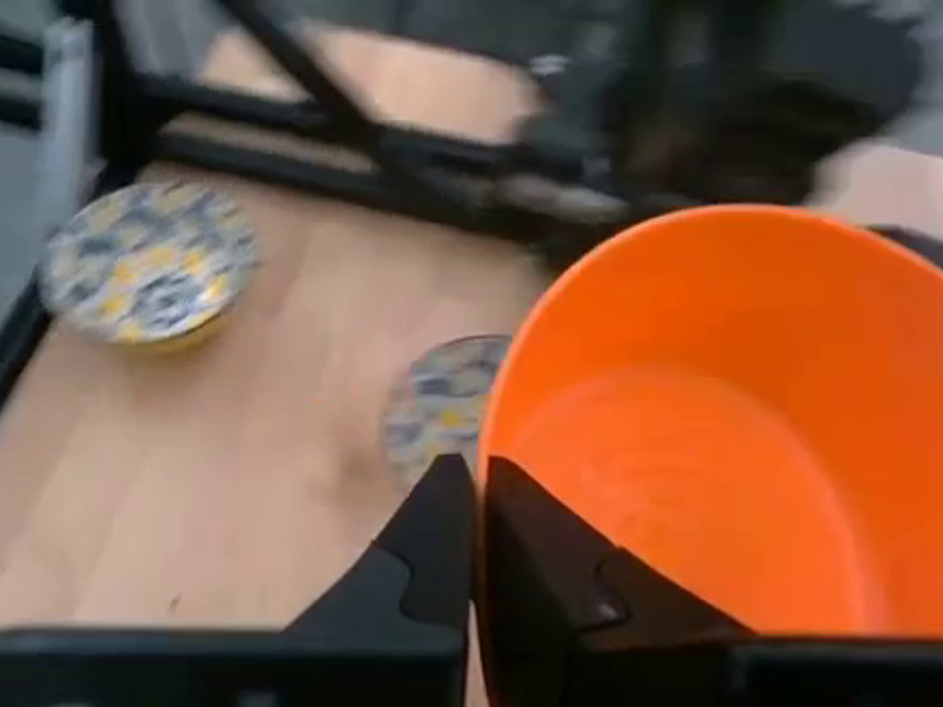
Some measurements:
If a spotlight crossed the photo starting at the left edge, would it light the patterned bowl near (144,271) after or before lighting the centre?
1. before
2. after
1.
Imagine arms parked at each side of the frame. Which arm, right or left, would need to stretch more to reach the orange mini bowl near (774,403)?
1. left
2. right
1.
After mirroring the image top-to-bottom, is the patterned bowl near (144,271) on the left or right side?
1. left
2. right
1.
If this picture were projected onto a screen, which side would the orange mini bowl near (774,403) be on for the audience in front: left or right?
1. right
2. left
1.
